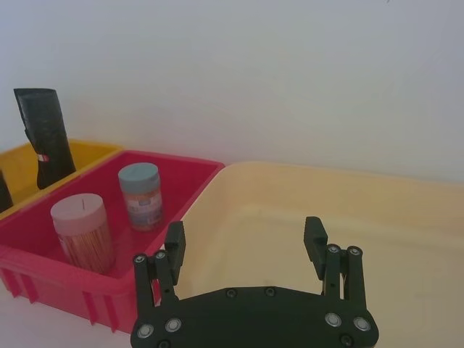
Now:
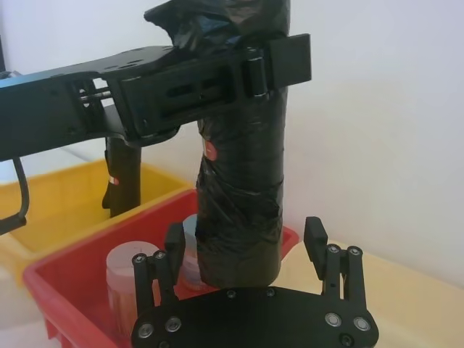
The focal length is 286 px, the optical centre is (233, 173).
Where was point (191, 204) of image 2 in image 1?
[125, 161]
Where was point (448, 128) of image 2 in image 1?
[314, 45]
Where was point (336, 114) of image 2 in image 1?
[231, 52]
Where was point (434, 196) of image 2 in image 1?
[317, 104]
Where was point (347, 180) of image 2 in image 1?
[253, 108]
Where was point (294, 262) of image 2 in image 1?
[223, 184]
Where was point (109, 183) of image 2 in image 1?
[39, 161]
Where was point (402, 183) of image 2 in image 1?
[293, 100]
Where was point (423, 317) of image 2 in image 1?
[327, 200]
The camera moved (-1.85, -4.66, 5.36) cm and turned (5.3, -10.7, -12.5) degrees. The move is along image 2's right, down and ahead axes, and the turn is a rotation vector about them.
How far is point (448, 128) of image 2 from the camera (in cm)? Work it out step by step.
In image 1: (314, 45)
Lens distortion: small
With the camera's turn undone = (314, 45) rotated by (-5.3, 10.7, 12.5) degrees = (396, 94)
Parallax in x = 396 - 448 = -52 px
Pixels from centre = 396 - 233 = 163 px
Depth = (focal length * move right - pixels from centre * move ahead) / parallax = (286 * (-1.85) - 163 * 5.36) / (-52) = (-529.1 - 873.68) / (-52) = -1402.78 / (-52) = 27.0 cm
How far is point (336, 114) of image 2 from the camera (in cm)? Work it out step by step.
In image 1: (231, 52)
Lens distortion: small
With the camera's turn undone = (231, 52) rotated by (-5.3, 10.7, 12.5) degrees = (307, 88)
Parallax in x = 307 - 336 = -29 px
Pixels from centre = 307 - 233 = 74 px
Depth = (focal length * move right - pixels from centre * move ahead) / parallax = (286 * (-1.85) - 74 * 5.36) / (-29) = (-529.1 - 396.64) / (-29) = -925.74 / (-29) = 31.9 cm
